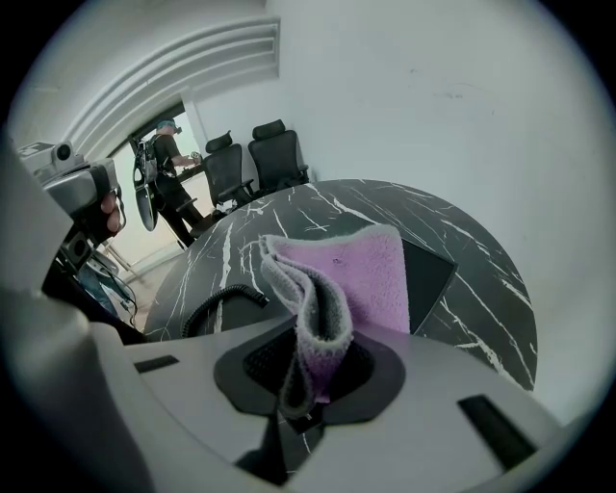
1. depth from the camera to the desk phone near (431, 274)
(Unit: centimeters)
Looks like 18 cm.
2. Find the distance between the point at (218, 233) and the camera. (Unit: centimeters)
I'd estimate 39 cm.
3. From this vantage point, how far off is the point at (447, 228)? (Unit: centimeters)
Roughly 23 cm.
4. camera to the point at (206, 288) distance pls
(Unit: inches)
The camera is 9 in from the point at (206, 288).
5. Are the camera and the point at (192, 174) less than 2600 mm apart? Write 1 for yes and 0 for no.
1
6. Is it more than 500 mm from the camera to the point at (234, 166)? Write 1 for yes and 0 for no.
1
